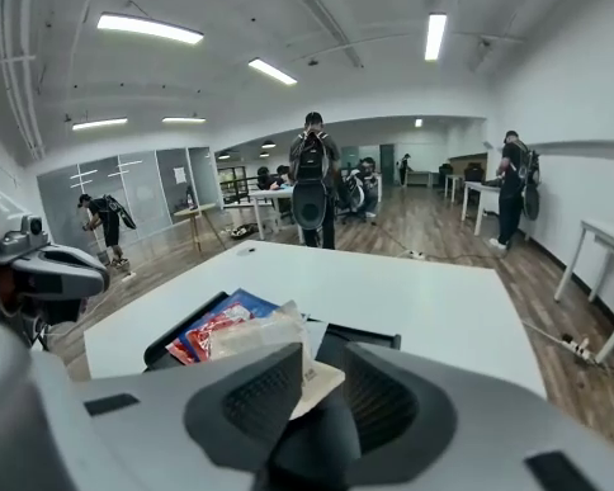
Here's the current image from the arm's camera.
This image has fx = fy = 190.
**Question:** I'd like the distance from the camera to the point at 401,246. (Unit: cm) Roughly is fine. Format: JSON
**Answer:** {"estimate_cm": 225}

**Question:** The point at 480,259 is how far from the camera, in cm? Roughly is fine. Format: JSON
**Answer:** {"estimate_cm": 168}

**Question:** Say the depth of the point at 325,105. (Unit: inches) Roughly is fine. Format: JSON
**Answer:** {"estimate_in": 149}

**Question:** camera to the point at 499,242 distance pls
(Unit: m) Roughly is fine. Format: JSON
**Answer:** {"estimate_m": 1.87}

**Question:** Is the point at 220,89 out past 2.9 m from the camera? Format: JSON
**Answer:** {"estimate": true}

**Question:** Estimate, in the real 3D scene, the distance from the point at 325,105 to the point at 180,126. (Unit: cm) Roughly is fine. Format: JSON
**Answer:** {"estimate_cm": 400}

